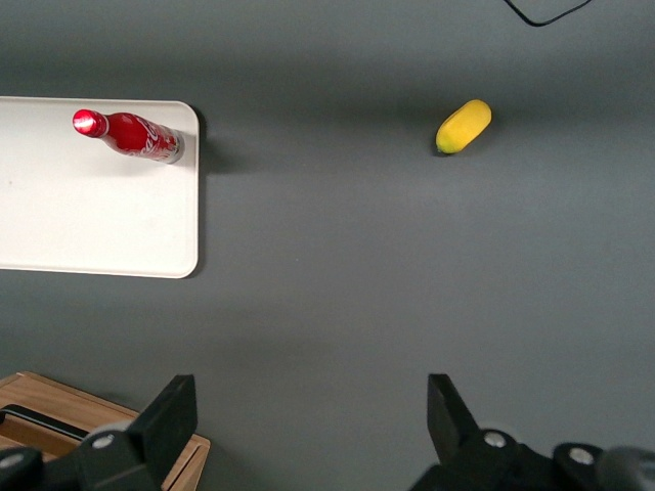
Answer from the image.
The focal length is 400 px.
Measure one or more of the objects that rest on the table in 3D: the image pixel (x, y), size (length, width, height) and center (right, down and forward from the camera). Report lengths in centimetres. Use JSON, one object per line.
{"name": "yellow mango", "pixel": [466, 124], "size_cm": [8.3, 4.5, 4.5], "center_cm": [18.8, -16.5, 55.3]}

